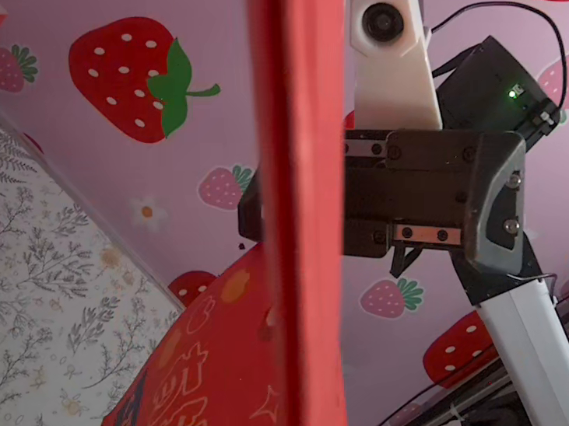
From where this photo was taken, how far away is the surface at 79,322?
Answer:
661 mm
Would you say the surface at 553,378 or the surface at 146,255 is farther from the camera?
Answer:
the surface at 146,255
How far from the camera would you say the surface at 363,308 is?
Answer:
792 mm
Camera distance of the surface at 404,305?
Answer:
777 mm
